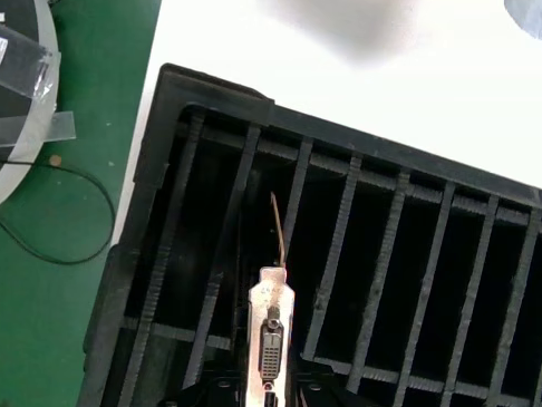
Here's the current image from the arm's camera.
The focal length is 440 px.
Query: At what distance from the camera does the black container at (161, 134) appear in inches?
Result: 10.4in
Query: Point (505, 340) and point (302, 141): which one is nearer to the camera?
Result: point (302, 141)
Query: Find the depth of point (153, 228). Report lengths in inches.
Result: 11.1in
Query: What distance is point (17, 349) from the camera at in inches?
Result: 40.1in
Query: How much distance separates the camera from point (37, 358) in inches?
Result: 40.6in
